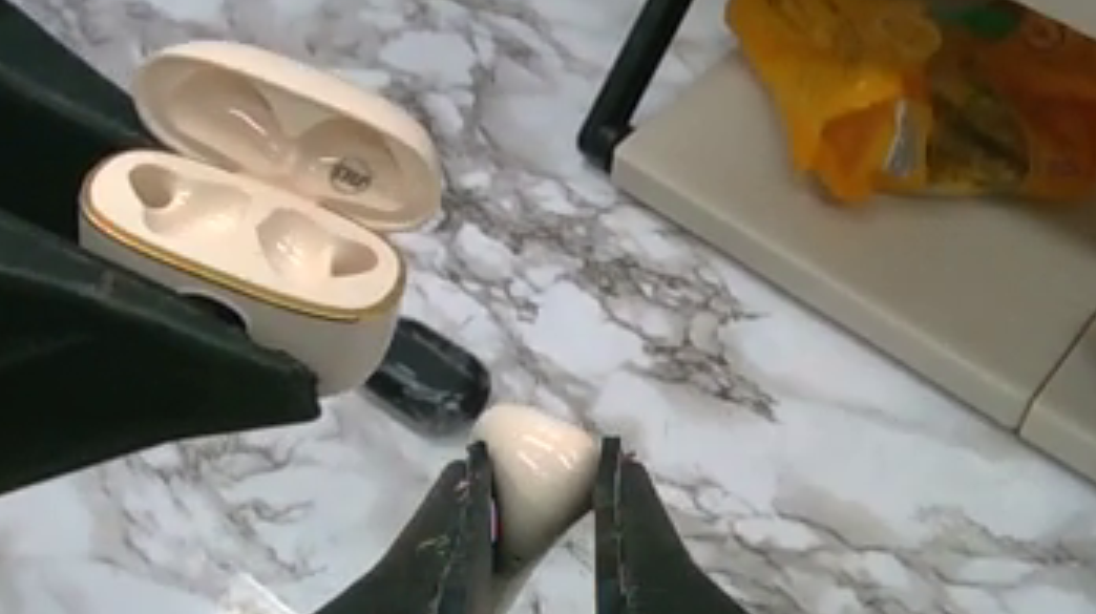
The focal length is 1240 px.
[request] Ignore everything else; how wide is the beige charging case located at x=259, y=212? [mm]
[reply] 47 mm
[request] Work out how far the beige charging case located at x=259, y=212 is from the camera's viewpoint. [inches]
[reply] 7.8 in
